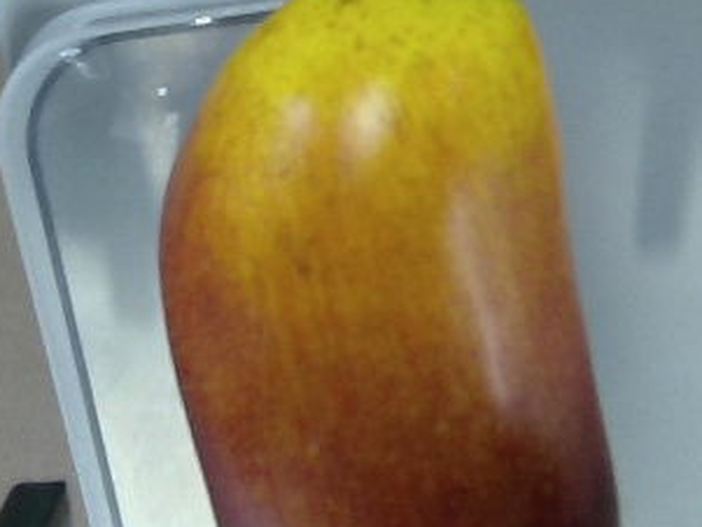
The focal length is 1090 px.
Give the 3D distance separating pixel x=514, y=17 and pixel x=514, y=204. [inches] That's roughly 1.0 inches.
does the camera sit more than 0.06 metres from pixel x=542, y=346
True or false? true
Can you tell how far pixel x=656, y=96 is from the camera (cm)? It's 20.1 centimetres away.
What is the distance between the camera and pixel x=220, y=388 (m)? The camera is 0.140 metres from pixel x=220, y=388.
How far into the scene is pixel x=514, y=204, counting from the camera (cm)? It's roughly 13.8 centimetres from the lens.
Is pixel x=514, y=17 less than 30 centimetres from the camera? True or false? true
